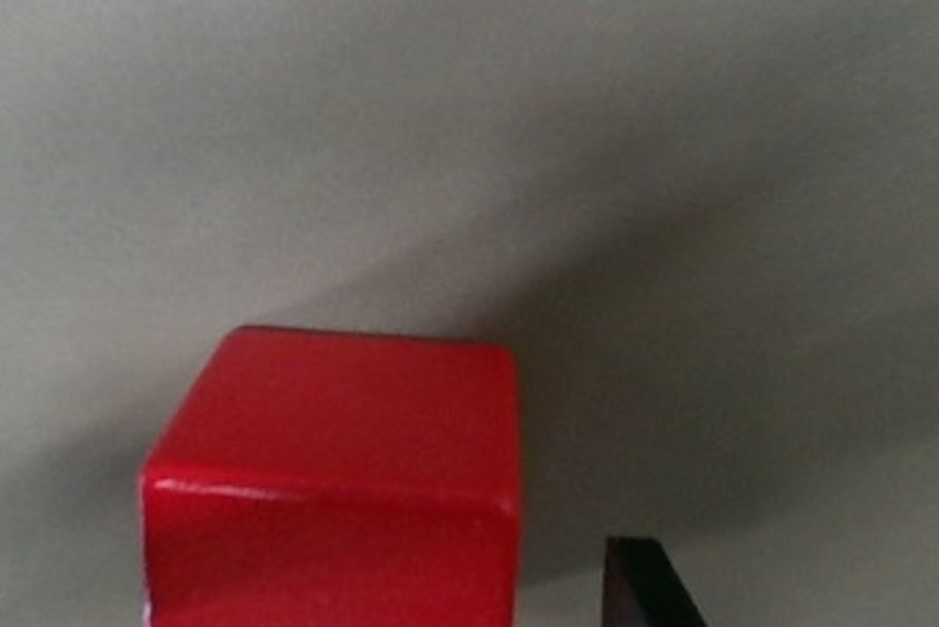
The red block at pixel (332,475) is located 4 cm from the end effector's fingertips.
